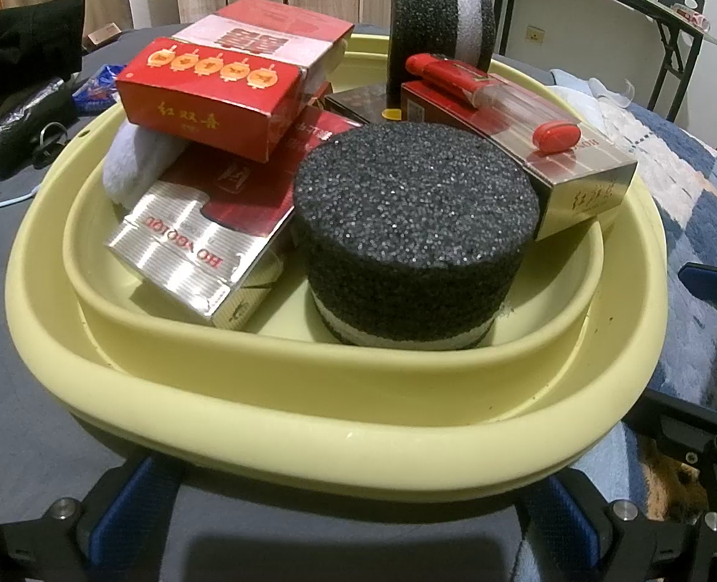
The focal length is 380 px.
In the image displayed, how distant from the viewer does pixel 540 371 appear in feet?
0.31

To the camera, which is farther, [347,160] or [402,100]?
[402,100]

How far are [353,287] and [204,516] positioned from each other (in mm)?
80

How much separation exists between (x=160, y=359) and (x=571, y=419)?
105 millimetres

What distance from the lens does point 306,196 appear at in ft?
0.28

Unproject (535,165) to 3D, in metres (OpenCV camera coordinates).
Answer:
(0.053, -0.038, 0.100)

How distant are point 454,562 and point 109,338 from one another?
123mm

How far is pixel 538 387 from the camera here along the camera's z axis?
97 mm

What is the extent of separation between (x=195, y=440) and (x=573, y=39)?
6.856 ft

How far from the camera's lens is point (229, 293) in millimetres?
104

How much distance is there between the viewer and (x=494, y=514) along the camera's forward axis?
0.302 feet

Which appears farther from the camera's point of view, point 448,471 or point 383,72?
point 383,72

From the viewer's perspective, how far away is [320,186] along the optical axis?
8.5 centimetres

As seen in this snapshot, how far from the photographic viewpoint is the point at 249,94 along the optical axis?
96 mm

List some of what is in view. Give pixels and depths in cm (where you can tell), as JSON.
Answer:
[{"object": "silver-red carton", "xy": [200, 236], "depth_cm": 11.1}, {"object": "red lighter", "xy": [490, 95], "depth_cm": 12.5}, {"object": "black foam cylinder", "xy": [416, 230], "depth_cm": 7.9}, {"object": "pale yellow basin", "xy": [324, 408]}, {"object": "white cloth", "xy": [139, 162], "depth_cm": 11.3}]

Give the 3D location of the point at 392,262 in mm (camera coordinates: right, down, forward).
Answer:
(7, -6, 77)

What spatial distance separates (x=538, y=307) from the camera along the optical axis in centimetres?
12.3
